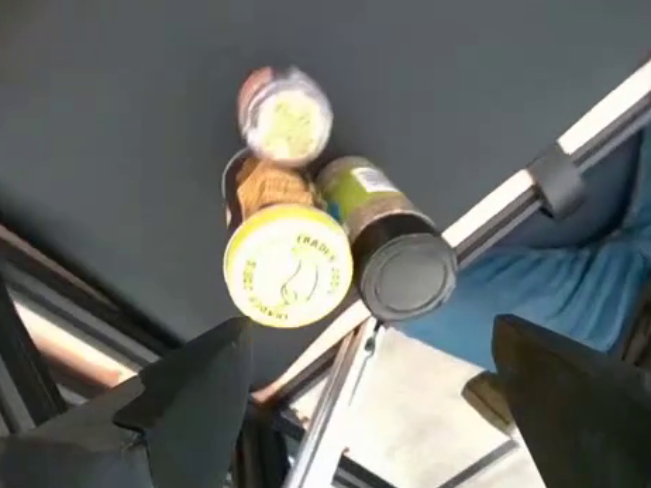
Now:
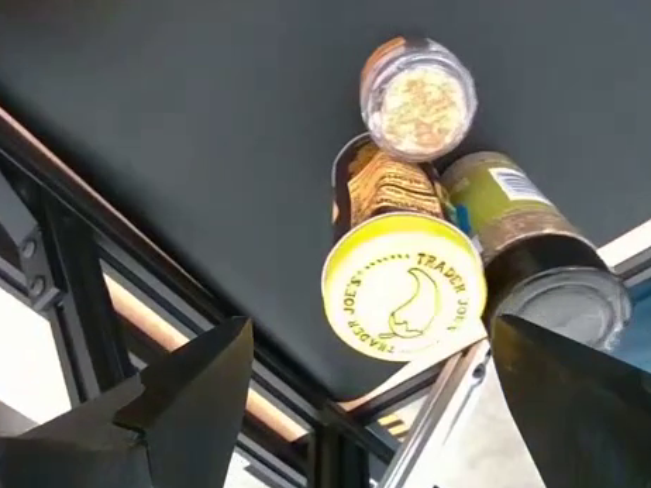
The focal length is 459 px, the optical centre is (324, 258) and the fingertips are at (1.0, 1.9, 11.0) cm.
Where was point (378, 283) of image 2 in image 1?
[269, 263]
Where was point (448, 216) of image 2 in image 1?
[320, 207]
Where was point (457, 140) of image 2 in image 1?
[320, 147]
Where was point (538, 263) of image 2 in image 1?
[388, 234]
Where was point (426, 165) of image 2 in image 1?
[300, 170]
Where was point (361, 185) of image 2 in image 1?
[248, 190]
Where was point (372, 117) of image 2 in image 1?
[251, 133]
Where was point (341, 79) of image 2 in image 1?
[220, 104]
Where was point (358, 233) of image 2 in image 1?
[249, 224]
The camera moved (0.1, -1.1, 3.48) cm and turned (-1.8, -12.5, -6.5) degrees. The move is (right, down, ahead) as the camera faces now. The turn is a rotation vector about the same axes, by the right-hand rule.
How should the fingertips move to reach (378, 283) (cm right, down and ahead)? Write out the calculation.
Match in image 1: (269, 263)
Lens distortion: small
Without the rotation = (269, 263) rotated by (1.8, 12.5, 6.5) degrees = (370, 248)
Shift in y = 248 − 283 = -35 px
Pixels from centre = 248 − 258 = -10 px
Depth = (focal length × move down − pixels from centre × move ahead) / shift = (459 × (-1.1) − (-10) × 3.48) / (-35) = (-504.9 − (-34.8)) / (-35) = -470.1 / (-35) = 13.4 cm
Right of the camera = (x − centre x) × depth / focal length = (378 − 324) × 13.4 / 459 = 1.6 cm
Down from the camera = (y − centre y) × depth / focal length = (283 − 258) × 13.4 / 459 = 0.7 cm
From the fingertips = (right, down, depth) − fingertips = (1.6, 0.7, 13.4) − (1.0, 1.9, 11.0) = (0.6, -1.2, 2.4) cm
Between the fingers? no
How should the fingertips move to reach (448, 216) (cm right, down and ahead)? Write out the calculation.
Match in image 1: (320, 207)
Lens distortion: small
Without the rotation = (320, 207) rotated by (1.8, 12.5, 6.5) degrees = (428, 197)
Shift in x = 428 − 448 = -20 px
Pixels from centre = 428 − 324 = 104 px
Depth = (focal length × move right − pixels from centre × move ahead) / shift = (459 × 0.1 − 104 × 3.48) / (-20) = (45.9 − 361.92) / (-20) = -316.02 / (-20) = 15.8 cm
Right of the camera = (x − centre x) × depth / focal length = (448 − 324) × 15.8 / 459 = 4.3 cm
Down from the camera = (y − centre y) × depth / focal length = (216 − 258) × 15.8 / 459 = -1.4 cm
From the fingertips = (right, down, depth) − fingertips = (4.3, -1.4, 15.8) − (1.0, 1.9, 11.0) = (3.3, -3.3, 4.8) cm
Between the fingers? no
